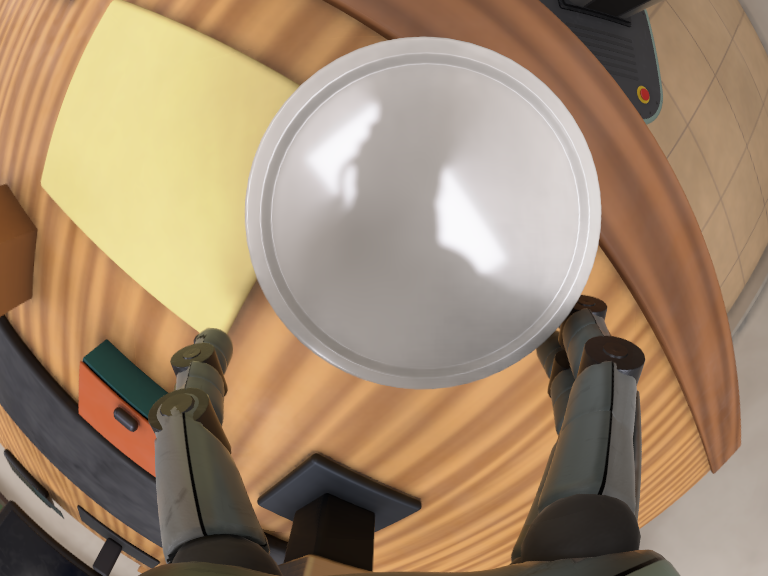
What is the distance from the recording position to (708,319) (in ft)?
0.575

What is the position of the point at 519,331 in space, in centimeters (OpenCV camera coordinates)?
(3.8, 1.2, 8.5)

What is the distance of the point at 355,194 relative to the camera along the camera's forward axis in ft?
0.239

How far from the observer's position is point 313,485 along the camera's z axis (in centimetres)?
23.4

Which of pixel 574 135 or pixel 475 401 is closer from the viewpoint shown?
pixel 574 135

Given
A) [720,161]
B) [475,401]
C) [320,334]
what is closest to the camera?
[320,334]

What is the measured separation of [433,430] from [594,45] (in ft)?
2.865

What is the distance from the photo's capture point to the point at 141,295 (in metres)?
0.186

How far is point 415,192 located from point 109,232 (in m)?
0.210

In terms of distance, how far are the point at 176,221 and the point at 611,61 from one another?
3.012 feet

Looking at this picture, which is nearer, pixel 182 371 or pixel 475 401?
pixel 182 371

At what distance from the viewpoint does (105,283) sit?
0.184 meters

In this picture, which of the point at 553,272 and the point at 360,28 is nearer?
the point at 553,272

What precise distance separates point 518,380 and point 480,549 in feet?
0.990

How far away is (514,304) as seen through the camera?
0.082 meters

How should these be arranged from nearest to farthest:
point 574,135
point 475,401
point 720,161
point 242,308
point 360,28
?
1. point 574,135
2. point 360,28
3. point 242,308
4. point 475,401
5. point 720,161

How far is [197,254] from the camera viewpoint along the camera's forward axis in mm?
163

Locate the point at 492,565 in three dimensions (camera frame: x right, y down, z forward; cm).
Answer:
(16.6, 42.4, 34.0)

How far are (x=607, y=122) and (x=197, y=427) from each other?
22.4 centimetres

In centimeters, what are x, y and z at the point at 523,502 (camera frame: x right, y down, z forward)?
(14.8, 22.8, 26.6)

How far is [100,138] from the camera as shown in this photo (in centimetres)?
13.4

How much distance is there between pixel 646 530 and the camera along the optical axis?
2.687 feet

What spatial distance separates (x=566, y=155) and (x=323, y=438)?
9.35 inches
